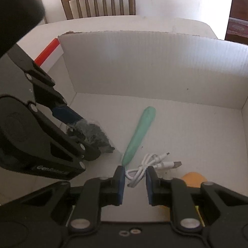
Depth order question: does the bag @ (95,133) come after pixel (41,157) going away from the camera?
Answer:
yes
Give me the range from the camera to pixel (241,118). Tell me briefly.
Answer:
I'd estimate 9.5 inches.
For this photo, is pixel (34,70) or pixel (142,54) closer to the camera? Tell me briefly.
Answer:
The nearer one is pixel (34,70).
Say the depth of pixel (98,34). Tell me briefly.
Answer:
The depth is 8.5 inches.
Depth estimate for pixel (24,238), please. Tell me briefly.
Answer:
1.7 inches from the camera.
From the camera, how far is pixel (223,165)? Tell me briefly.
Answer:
Around 8.1 inches.
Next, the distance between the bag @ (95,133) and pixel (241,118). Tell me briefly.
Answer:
Roughly 8.4 inches in a straight line.
